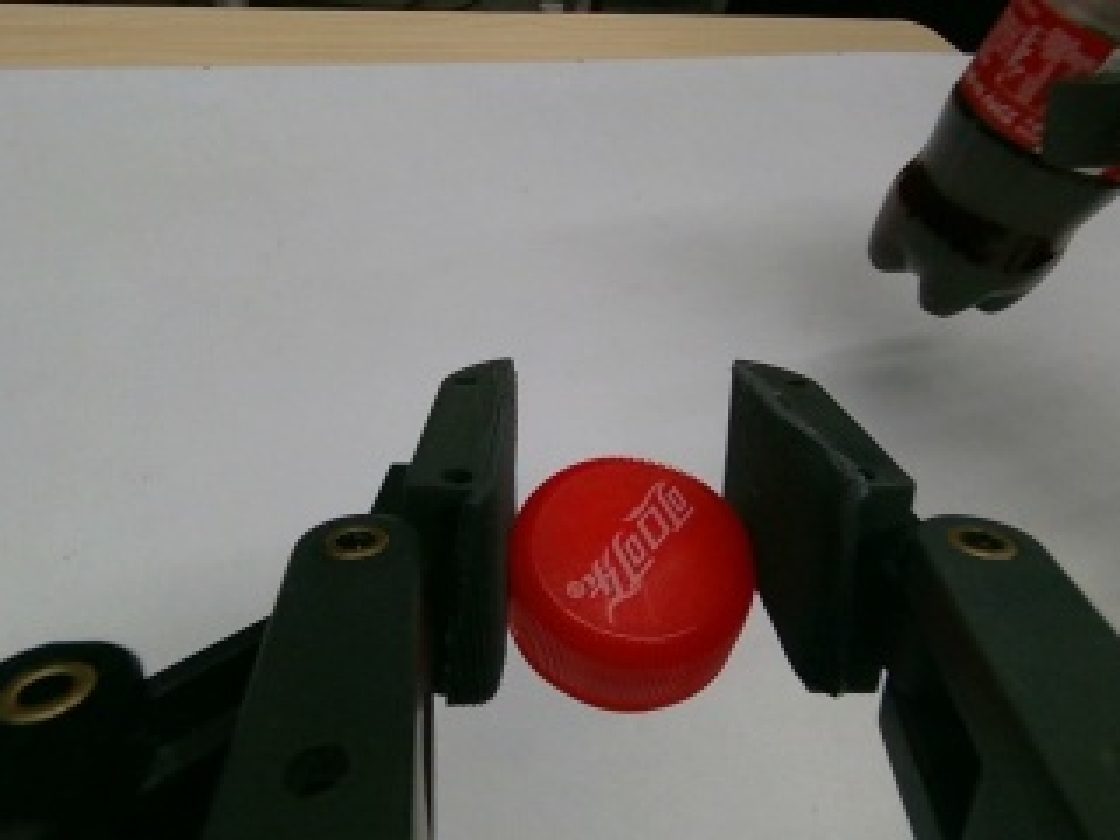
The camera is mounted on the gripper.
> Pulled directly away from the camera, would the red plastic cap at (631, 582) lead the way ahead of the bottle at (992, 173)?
no
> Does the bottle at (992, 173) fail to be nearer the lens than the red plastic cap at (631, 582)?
yes
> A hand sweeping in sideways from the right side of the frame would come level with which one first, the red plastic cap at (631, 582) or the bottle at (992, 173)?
the bottle
